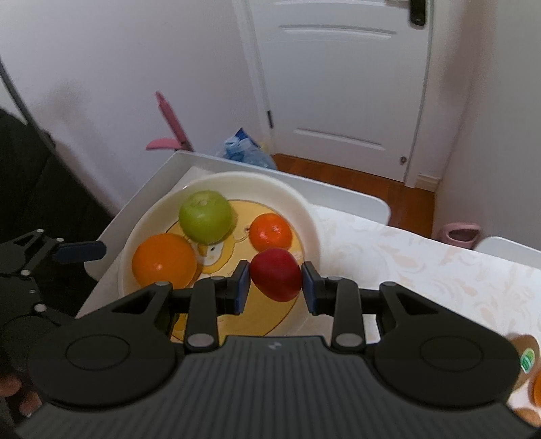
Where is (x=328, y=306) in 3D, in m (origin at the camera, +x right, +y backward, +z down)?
(0.023, -0.095, 0.040)

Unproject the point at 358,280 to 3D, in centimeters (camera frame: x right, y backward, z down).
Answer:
(7.7, -21.2, 6.6)

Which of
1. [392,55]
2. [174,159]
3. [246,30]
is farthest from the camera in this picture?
[246,30]

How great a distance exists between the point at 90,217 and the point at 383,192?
1.253m

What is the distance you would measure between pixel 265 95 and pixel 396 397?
1.332 metres

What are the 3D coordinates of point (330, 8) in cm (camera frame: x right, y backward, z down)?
(22.0, -73.2, -77.1)

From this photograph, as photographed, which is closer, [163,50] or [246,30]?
[163,50]

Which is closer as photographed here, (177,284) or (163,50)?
(177,284)

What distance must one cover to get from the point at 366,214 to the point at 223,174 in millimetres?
159

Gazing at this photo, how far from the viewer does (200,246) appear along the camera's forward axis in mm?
255

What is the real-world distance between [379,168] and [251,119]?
72.1 cm

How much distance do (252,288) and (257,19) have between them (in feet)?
3.695

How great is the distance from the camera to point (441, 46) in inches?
24.66

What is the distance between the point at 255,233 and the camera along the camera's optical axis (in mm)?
224

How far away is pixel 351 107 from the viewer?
3.452 feet

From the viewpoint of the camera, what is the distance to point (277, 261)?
0.135m

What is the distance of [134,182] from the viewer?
0.752m

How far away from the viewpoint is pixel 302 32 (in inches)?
34.07

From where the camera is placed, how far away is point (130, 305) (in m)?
0.073

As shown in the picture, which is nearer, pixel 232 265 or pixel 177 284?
pixel 177 284

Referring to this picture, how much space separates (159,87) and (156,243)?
2.411 feet

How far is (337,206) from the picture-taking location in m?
0.253

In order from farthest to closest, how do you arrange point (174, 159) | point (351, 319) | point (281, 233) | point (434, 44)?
point (434, 44) > point (174, 159) > point (281, 233) > point (351, 319)
